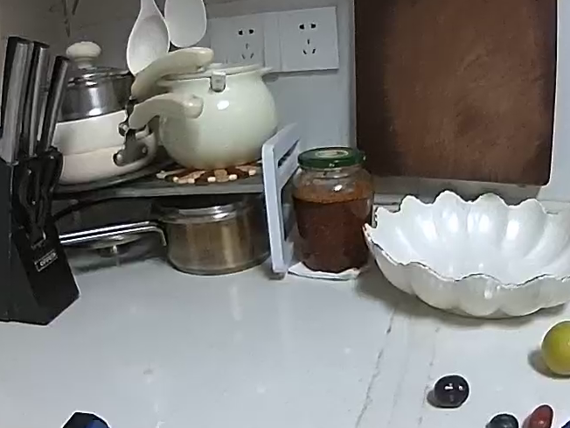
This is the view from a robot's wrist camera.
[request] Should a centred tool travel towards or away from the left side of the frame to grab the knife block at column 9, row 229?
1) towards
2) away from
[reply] 1
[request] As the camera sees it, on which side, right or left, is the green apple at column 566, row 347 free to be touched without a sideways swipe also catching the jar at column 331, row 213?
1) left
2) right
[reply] 2
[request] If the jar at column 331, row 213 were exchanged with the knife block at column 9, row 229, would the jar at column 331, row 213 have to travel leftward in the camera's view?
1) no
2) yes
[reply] 2
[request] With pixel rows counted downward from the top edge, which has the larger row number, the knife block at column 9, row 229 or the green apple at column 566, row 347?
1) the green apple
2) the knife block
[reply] 1
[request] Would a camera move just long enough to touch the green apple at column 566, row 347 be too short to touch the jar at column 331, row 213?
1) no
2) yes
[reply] 2
